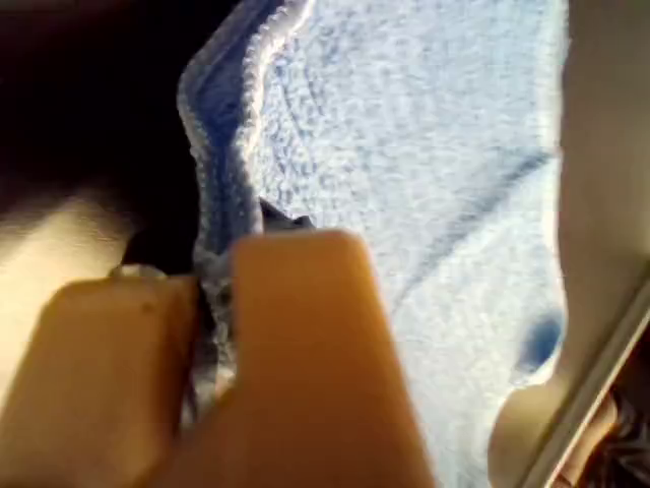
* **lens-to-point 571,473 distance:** 82.1 centimetres
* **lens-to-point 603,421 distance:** 87.4 centimetres
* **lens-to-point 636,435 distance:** 89.0 centimetres
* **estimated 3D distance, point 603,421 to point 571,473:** 11.5 centimetres
